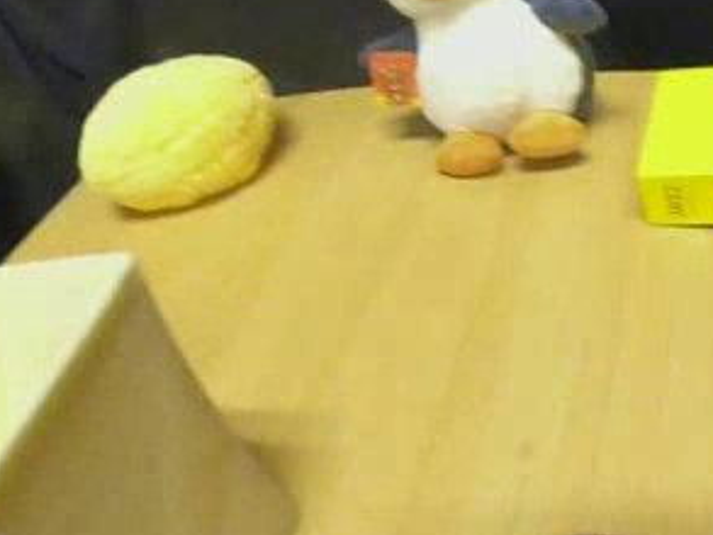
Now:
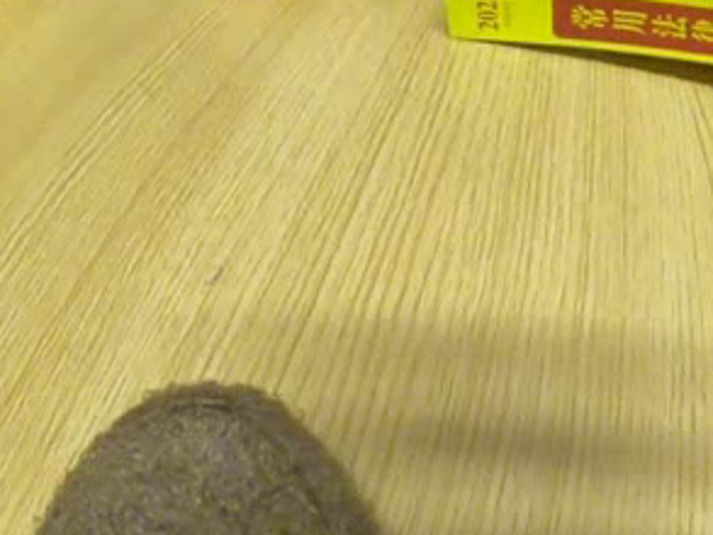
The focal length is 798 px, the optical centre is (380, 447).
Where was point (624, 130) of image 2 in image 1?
out of view
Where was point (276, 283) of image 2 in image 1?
[570, 451]
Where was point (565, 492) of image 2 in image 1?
out of view
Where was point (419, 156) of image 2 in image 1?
[651, 340]
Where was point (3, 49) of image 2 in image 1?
[283, 247]
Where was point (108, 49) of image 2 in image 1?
[379, 249]
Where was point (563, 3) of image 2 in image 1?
out of view
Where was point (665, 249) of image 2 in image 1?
out of view
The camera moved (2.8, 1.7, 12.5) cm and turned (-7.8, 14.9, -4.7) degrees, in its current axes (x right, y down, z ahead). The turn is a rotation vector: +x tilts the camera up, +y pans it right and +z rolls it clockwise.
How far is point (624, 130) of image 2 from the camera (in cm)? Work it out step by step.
Match in image 1: out of view, so can't triangulate
Depth by eye ≈ 30.1 cm
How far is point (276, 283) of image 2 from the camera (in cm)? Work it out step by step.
Match in image 1: (570, 451)
Lens distortion: too large to triangulate
Depth by eye ≈ 25.9 cm
